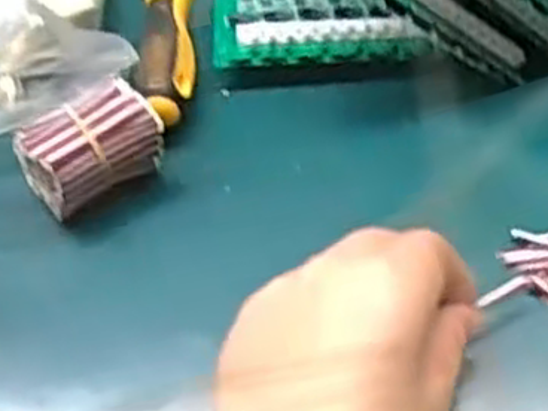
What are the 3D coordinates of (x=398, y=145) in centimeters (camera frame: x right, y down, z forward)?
(5.5, -2.7, 47.8)

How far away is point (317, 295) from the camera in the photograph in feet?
1.091

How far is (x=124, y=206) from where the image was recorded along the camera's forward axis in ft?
1.538

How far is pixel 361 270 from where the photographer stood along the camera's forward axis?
332 mm

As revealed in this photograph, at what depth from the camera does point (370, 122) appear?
48.7 centimetres

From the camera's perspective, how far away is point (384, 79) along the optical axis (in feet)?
1.634

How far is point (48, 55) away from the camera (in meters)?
0.442

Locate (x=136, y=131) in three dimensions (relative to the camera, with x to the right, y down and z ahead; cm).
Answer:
(-5.8, -3.1, 44.5)

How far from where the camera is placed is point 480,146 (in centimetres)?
47.8

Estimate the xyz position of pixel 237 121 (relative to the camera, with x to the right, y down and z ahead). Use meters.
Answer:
(-0.017, -0.038, 0.486)

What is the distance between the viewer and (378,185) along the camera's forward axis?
469 mm

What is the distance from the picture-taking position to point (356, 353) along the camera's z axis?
320 mm
